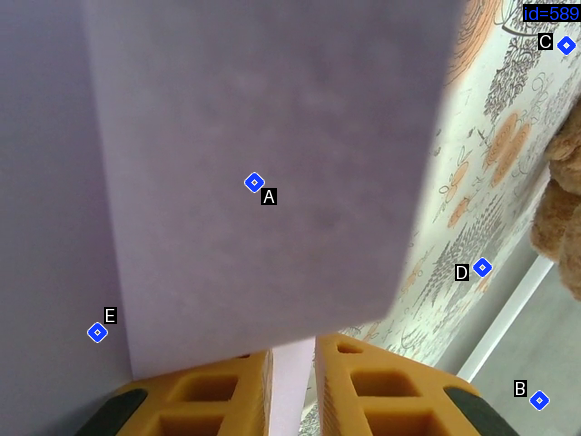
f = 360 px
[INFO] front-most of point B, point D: Point D.
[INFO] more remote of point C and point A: Point C.
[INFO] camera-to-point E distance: 2 in.
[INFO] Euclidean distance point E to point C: 9 in.
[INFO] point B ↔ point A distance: 31 in.
